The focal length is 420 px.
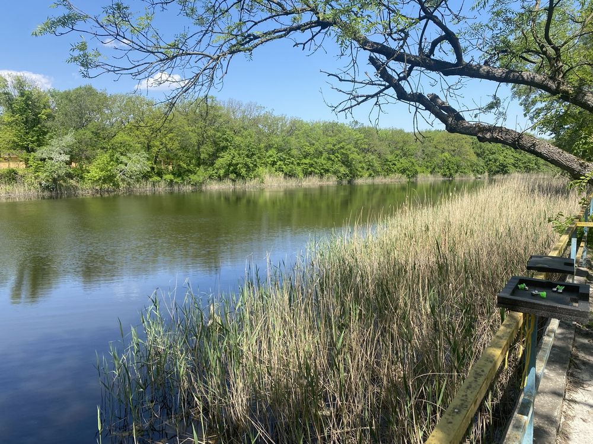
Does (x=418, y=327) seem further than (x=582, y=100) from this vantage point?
No

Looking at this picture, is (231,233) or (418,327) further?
(231,233)

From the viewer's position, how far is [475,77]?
500cm

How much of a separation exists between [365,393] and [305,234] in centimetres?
987

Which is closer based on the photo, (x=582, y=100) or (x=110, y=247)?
(x=582, y=100)

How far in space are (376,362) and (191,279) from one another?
17.5 feet

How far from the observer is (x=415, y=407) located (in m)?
2.86

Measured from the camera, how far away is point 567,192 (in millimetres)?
12133

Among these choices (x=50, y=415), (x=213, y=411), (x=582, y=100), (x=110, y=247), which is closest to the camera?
(x=213, y=411)

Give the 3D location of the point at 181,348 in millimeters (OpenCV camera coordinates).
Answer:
(-1130, 1253, 4184)

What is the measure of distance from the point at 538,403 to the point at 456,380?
1.75ft

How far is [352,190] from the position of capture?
3491cm

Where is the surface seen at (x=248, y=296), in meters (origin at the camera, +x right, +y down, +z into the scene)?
(-0.56, 0.87, 4.95)

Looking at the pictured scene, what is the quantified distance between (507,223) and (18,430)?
6670 millimetres

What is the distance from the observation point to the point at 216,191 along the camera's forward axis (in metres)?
34.4

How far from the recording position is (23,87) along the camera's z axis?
30375mm

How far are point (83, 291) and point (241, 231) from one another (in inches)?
248

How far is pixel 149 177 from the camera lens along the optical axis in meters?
34.8

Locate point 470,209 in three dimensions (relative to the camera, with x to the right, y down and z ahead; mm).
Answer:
(3368, -247, 8219)

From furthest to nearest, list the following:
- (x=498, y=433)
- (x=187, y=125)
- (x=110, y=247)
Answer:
(x=187, y=125) → (x=110, y=247) → (x=498, y=433)

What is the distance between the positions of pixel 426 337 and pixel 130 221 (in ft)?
48.0

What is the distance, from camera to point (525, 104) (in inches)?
328

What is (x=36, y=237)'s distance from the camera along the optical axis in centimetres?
1267
